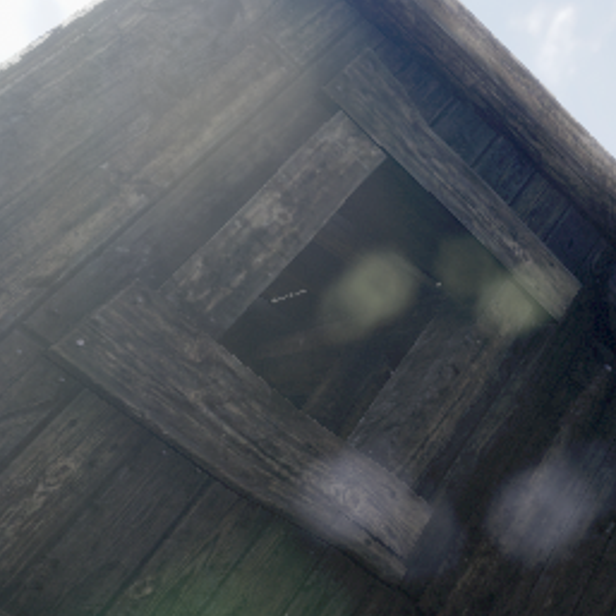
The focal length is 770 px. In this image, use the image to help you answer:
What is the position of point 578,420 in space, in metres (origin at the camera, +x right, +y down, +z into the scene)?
(1.16, 0.48, 3.10)

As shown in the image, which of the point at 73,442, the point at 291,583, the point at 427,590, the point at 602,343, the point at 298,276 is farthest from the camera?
the point at 298,276

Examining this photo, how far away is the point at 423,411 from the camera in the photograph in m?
2.79

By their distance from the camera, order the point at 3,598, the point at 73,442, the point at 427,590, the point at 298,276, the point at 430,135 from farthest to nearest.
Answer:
the point at 298,276 > the point at 430,135 > the point at 427,590 > the point at 73,442 > the point at 3,598

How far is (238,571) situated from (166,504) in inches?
12.7

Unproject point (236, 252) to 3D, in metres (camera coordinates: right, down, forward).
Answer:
(-0.21, -0.17, 2.56)

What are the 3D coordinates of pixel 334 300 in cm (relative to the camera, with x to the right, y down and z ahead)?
(23, -4, 585)

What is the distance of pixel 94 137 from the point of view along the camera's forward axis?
2.45 m

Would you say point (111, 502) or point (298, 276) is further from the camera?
point (298, 276)

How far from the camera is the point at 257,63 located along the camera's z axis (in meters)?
2.79

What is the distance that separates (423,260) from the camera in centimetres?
340

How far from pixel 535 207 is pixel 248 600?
6.60 feet

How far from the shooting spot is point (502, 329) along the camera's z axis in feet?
9.94

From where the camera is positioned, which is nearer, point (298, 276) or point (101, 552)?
point (101, 552)

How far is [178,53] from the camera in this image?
2.58m

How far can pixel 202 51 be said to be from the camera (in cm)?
264

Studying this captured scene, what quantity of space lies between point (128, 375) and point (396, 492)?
995 millimetres

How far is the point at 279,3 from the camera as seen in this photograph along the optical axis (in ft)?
9.26

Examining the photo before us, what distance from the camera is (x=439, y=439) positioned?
2815mm

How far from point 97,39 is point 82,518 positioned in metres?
1.40

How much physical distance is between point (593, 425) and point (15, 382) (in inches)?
85.6

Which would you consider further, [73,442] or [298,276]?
[298,276]

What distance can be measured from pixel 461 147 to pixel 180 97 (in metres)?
1.14
